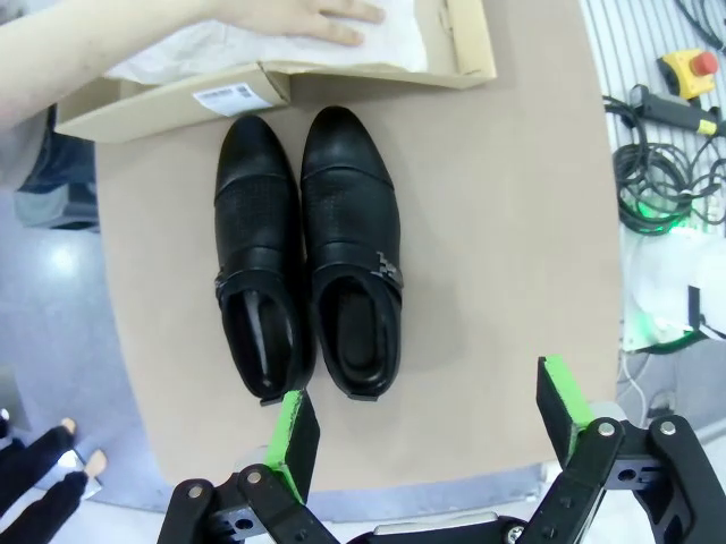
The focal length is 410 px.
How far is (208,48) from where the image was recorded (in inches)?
12.15

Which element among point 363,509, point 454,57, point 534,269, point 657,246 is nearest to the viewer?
point 454,57

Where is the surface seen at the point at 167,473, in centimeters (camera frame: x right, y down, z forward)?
(-26.7, 26.1, 46.7)

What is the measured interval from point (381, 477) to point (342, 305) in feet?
0.810

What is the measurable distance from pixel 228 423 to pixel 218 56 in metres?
0.394

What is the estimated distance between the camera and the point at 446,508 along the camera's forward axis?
5.072ft

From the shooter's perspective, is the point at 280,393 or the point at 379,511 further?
the point at 379,511

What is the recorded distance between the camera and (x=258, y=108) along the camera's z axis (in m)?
0.373

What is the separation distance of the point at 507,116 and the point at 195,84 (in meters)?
0.307

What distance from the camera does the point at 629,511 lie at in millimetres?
1150

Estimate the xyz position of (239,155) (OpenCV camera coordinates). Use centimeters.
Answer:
(-12.0, -11.7, 36.8)

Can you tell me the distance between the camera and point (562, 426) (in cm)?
10.1

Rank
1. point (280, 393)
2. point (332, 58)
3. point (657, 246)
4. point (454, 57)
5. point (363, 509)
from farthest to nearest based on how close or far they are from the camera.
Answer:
1. point (363, 509)
2. point (657, 246)
3. point (454, 57)
4. point (280, 393)
5. point (332, 58)

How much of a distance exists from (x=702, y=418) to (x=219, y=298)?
2.053 meters

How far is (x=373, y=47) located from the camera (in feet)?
1.047

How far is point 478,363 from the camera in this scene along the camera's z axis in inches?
17.22

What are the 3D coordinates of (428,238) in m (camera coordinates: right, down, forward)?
(0.063, -0.042, 0.417)

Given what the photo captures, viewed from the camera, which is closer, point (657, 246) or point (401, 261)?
point (401, 261)

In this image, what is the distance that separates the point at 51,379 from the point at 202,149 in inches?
70.50

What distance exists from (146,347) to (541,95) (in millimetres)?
535

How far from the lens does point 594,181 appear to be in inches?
15.96

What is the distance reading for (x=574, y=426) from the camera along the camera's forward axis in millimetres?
92
